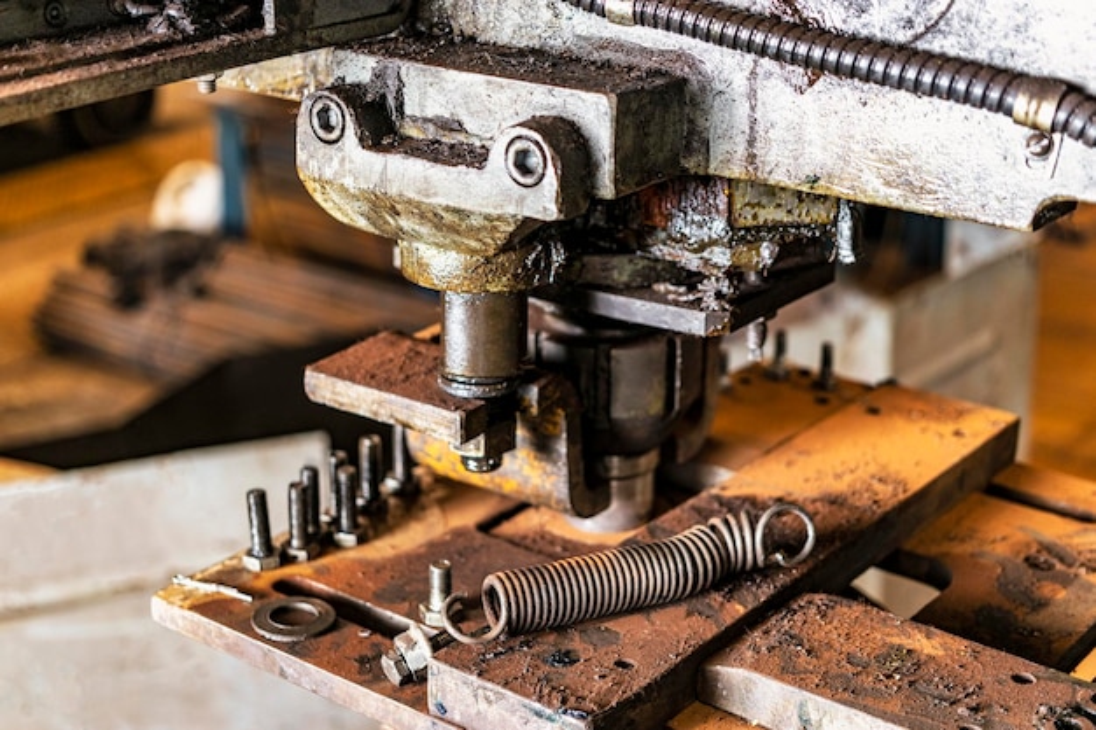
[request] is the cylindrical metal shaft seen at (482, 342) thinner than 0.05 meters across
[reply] Yes.
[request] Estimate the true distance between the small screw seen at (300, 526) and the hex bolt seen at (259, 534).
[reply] 0.02 meters.
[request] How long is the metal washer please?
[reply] 0.04 meters.
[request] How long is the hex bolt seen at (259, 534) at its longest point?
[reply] 0.04 meters.
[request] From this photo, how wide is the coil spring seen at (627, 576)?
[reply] 0.03 meters.
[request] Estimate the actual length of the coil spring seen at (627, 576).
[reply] 0.18 meters.
